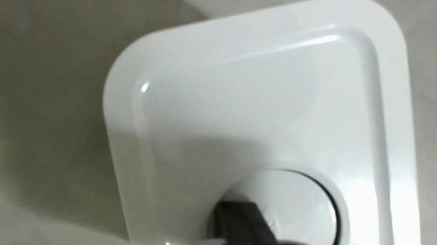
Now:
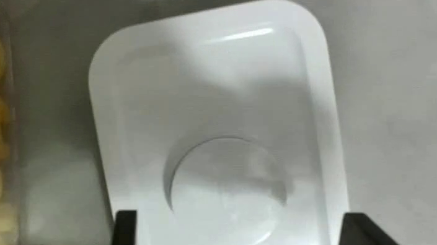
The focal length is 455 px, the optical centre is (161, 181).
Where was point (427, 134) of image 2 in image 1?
out of view
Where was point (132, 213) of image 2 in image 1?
on the gripper
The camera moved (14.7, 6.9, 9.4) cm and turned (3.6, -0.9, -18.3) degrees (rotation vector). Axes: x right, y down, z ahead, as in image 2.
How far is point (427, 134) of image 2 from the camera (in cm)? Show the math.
In image 1: out of view, so can't triangulate
Depth by eye: about 23.3 cm
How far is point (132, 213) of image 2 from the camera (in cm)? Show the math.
In image 1: it moves with the camera, so can't triangulate
Depth by eye: about 15.5 cm
